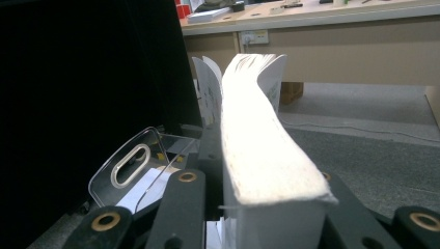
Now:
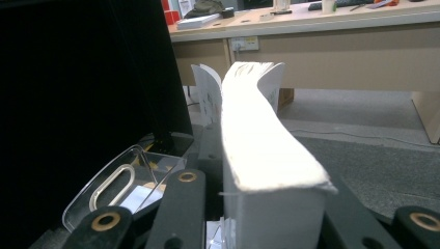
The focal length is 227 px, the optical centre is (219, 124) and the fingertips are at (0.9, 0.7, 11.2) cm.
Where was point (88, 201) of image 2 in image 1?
[109, 175]
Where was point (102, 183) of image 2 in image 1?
[120, 160]
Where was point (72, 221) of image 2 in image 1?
[96, 191]
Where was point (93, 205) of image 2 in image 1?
[114, 179]
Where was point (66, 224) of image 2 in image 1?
[91, 193]
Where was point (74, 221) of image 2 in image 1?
[97, 192]
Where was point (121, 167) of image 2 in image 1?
[138, 146]
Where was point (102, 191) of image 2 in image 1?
[121, 166]
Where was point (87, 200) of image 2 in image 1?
[108, 175]
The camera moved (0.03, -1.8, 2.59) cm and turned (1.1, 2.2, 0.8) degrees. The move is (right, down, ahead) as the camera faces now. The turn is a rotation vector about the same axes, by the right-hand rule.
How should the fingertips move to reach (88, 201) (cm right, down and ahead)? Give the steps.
In image 1: (109, 175)
Lens distortion: small
Corrected for the turn = (109, 175) rotated by (-1.1, -2.2, -0.8) degrees = (98, 182)
Parallax in y = 182 - 201 = -19 px
Pixels from centre = 182 - 124 = 58 px
Depth = (focal length * move down - pixels from centre * move ahead) / parallax = (227 * (-1.8) - 58 * 2.59) / (-19) = (-408.6 - 150.22) / (-19) = -558.82 / (-19) = 29.4 cm
Right of the camera ≈ -17.2 cm
Down from the camera ≈ 10.1 cm
From the fingertips = (right, down, depth) - fingertips = (-17.2, 10.1, 29.4) - (0.9, 0.7, 11.2) = (-18.1, 9.4, 18.2) cm
Between the fingers? no
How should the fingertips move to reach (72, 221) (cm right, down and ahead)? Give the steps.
In image 1: (96, 191)
Lens distortion: small
Corrected for the turn = (96, 191) rotated by (-1.1, -2.2, -0.8) degrees = (85, 199)
Parallax in y = 199 - 221 = -22 px
Pixels from centre = 199 - 124 = 75 px
Depth = (focal length * move down - pixels from centre * move ahead) / parallax = (227 * (-1.8) - 75 * 2.59) / (-22) = (-408.6 - 194.25) / (-22) = -602.85 / (-22) = 27.4 cm
Right of the camera ≈ -18.1 cm
Down from the camera ≈ 11.8 cm
From the fingertips = (right, down, depth) - fingertips = (-18.1, 11.8, 27.4) - (0.9, 0.7, 11.2) = (-19.0, 11.1, 16.2) cm
Between the fingers? no
